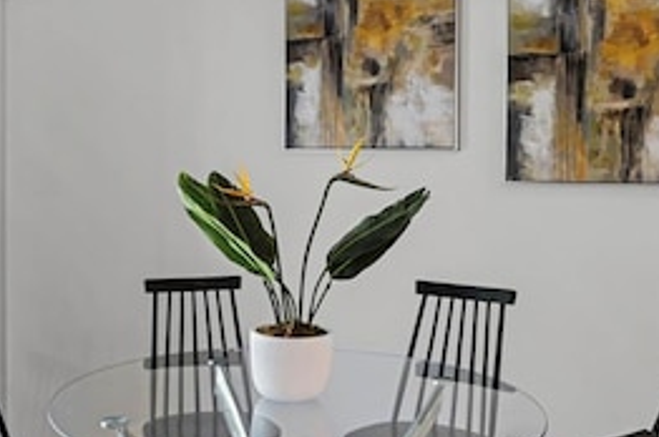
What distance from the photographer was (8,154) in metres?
3.35

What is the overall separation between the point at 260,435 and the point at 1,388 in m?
1.61

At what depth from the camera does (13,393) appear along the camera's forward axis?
3438 mm

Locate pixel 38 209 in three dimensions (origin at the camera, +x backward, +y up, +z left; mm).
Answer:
(-3513, 35, 1164)

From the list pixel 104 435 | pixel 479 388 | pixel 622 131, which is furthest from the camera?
pixel 622 131

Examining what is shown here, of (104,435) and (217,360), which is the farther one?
(217,360)

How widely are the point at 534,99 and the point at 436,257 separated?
750 mm

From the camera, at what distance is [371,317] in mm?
3941

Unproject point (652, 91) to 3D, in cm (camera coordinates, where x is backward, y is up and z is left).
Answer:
(-341, 47, -116)

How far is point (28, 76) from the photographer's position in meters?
3.43

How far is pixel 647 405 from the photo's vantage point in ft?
11.6

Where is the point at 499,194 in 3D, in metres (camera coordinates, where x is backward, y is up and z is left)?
(-3.70, 0.10, -0.66)

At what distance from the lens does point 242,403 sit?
247 cm

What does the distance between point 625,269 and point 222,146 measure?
1826 mm

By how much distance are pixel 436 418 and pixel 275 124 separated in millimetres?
2036

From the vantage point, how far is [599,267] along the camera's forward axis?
11.7 ft

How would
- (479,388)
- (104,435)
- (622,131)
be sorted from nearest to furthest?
(104,435) < (479,388) < (622,131)

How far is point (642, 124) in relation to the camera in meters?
3.44

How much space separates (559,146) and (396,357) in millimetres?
1112

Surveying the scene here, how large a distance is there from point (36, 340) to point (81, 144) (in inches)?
32.6

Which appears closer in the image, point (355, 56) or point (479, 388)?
point (479, 388)

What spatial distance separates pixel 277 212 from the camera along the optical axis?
13.5ft

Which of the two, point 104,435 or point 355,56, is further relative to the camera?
point 355,56
